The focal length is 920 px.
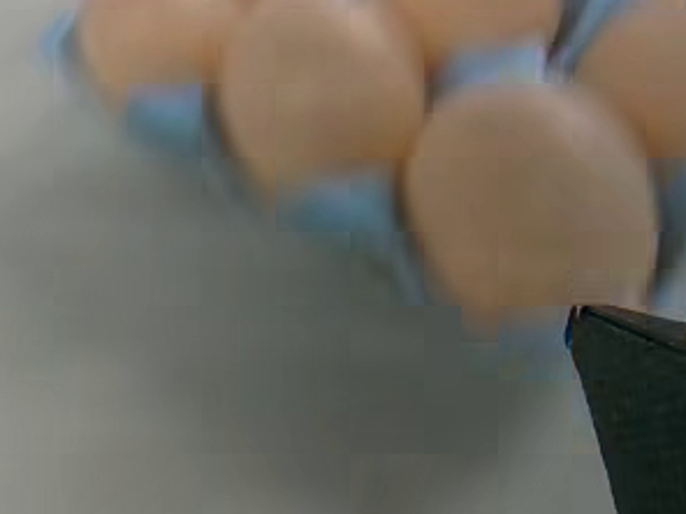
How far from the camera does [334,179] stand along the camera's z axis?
0.17m

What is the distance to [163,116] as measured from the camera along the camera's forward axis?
0.578ft

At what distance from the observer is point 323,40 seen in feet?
0.55

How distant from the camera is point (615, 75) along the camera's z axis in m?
0.17

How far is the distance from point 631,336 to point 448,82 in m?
0.09

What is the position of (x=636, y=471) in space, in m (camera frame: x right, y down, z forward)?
(0.028, 0.021, 0.092)

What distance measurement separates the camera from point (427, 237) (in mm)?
158

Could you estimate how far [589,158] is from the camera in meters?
0.15

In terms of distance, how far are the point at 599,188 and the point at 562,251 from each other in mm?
11

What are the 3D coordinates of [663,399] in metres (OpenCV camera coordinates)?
(0.029, 0.013, 0.088)

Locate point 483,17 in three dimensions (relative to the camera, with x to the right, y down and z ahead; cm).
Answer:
(2.6, -4.7, 18.4)

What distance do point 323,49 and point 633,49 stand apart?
0.05 metres

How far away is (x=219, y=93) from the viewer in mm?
181

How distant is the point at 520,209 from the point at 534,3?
60 mm

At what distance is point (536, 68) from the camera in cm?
18.0

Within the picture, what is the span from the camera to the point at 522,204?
5.77 inches

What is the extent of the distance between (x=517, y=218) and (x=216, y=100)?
0.219ft
